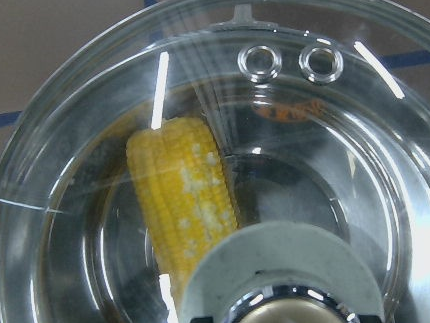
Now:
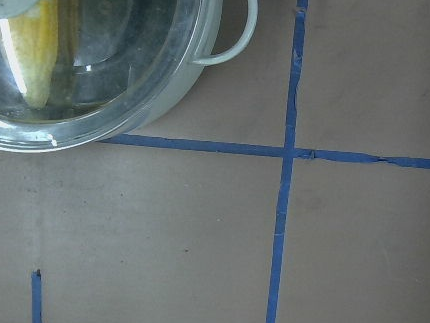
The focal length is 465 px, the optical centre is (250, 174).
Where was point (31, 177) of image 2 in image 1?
out of view
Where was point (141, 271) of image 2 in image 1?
out of view
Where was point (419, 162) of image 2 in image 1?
out of view
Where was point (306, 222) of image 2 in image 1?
out of view
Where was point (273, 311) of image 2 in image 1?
out of view
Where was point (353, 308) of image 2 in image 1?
out of view
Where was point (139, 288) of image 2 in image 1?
out of view
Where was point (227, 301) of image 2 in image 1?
out of view
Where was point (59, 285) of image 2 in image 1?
out of view
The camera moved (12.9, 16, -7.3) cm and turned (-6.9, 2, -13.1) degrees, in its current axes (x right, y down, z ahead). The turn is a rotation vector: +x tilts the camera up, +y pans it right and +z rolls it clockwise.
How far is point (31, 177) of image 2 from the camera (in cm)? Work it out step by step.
Same point in image 1: out of view, so can't triangulate
Depth ≈ 45.8 cm
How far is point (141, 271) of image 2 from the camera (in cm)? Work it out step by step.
Same point in image 1: out of view, so can't triangulate
Depth ≈ 47.7 cm
